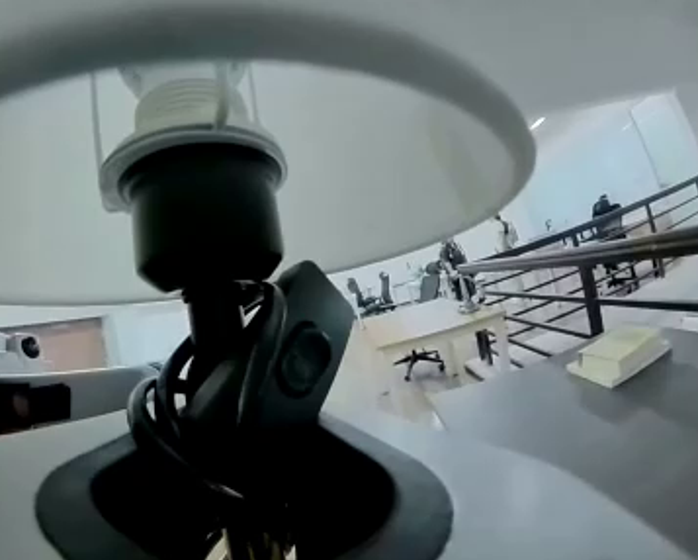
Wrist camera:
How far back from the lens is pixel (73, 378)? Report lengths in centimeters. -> 10.8 cm
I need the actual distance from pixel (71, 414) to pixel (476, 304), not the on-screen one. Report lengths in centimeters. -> 221.0 cm
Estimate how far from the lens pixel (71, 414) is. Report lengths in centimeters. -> 10.6 cm
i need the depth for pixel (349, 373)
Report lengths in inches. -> 155.6 in
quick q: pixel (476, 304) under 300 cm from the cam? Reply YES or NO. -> YES
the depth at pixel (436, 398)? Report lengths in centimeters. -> 96.2 cm
